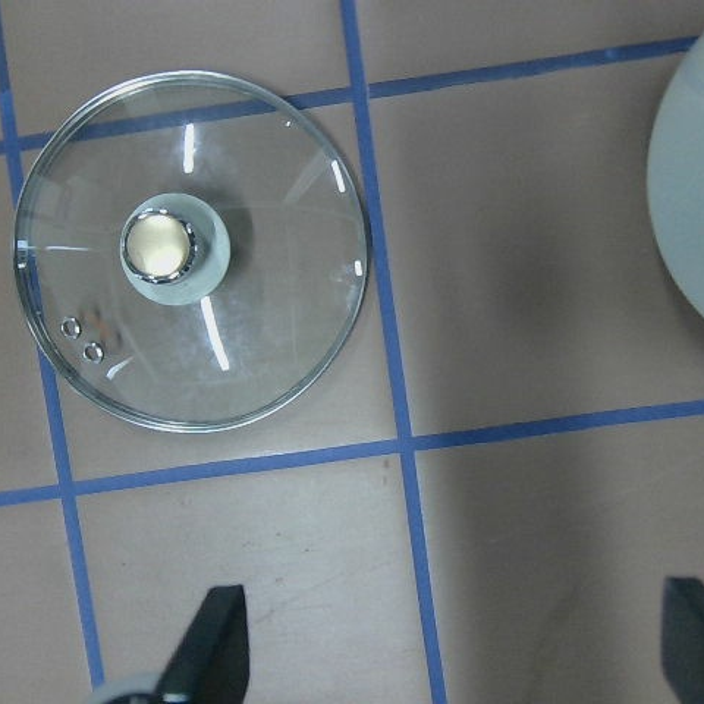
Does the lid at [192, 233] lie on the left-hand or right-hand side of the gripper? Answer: Left
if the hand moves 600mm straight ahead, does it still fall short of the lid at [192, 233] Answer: Nope
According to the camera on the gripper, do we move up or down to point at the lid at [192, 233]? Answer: Up
